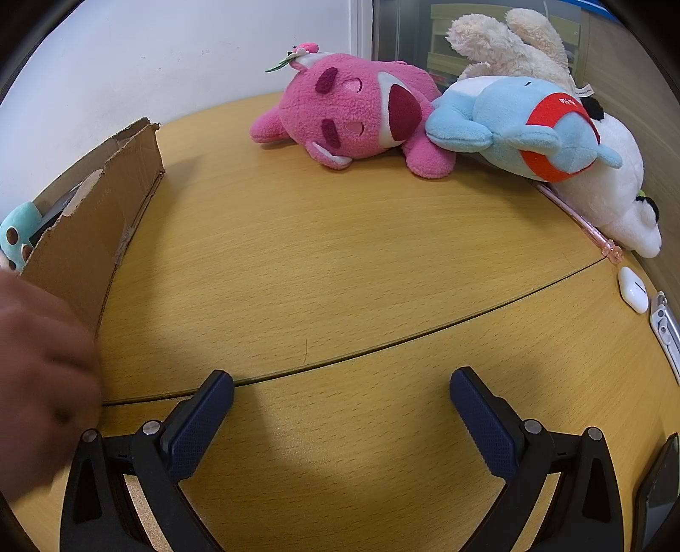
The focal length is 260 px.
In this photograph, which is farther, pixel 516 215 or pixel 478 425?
pixel 516 215

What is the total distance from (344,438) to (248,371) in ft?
0.191

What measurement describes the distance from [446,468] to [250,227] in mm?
197

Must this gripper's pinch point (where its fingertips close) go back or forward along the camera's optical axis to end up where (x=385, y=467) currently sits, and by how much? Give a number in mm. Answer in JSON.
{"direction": "back", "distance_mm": 31}

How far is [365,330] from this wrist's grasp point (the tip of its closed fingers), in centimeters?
2.1

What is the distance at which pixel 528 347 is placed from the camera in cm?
13.0

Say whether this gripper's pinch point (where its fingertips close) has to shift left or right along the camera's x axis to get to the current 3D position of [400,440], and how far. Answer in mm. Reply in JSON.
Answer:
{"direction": "right", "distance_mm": 26}

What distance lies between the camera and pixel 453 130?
0.181 metres

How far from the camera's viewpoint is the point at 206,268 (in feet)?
0.548

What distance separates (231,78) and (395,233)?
2.368 feet

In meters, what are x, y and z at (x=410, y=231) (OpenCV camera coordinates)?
(0.049, -0.044, 0.185)

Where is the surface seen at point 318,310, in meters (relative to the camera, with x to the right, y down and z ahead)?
(-0.013, 0.010, 0.146)

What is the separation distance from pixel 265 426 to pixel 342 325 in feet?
0.217

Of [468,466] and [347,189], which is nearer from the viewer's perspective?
[468,466]

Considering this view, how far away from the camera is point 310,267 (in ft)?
0.537

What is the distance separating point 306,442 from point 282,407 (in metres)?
0.020

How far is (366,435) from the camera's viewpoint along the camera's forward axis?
4.25 inches

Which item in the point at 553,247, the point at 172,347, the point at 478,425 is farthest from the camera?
the point at 553,247

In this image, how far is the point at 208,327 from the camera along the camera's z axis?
0.461 feet

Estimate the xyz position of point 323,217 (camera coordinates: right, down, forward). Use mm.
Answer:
(-15, -56, 193)

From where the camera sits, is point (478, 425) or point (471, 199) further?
point (471, 199)

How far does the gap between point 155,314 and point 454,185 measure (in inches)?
10.83

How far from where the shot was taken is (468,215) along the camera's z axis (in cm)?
20.0

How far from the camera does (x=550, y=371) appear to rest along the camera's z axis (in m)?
0.119

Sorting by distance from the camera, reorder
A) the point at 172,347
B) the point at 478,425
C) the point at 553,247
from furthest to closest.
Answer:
the point at 553,247, the point at 172,347, the point at 478,425

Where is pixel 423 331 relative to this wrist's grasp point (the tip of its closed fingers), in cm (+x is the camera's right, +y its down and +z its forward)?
(4.3, -1.5, 0.9)

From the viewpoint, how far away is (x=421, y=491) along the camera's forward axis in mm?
88
